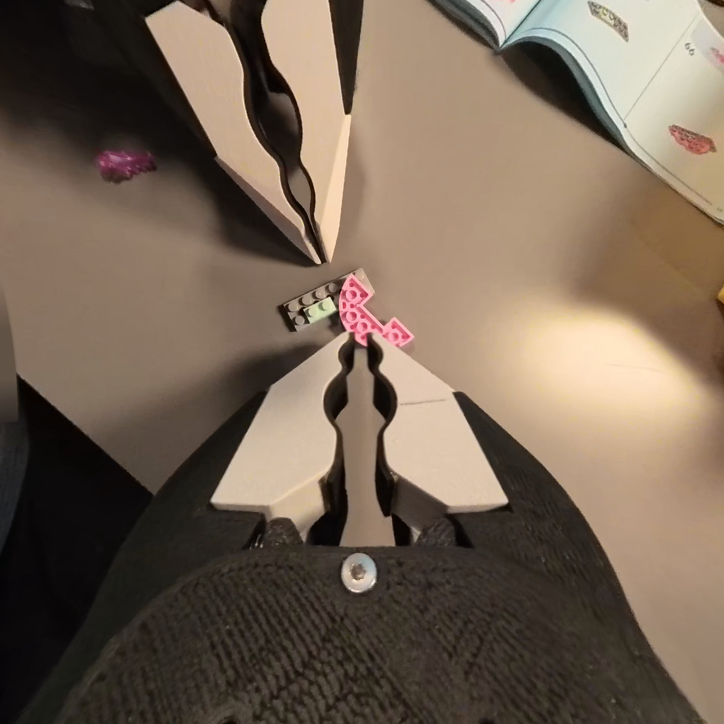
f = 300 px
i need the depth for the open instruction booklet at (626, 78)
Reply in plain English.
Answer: 19.3 centimeters or so.
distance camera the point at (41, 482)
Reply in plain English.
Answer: I'd estimate 21.0 centimeters.
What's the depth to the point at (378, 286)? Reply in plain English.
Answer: Approximately 17.4 centimeters.
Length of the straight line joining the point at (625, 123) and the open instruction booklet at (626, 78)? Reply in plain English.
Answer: About 2.7 centimeters apart.
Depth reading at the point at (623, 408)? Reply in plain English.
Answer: About 18.0 centimeters from the camera.
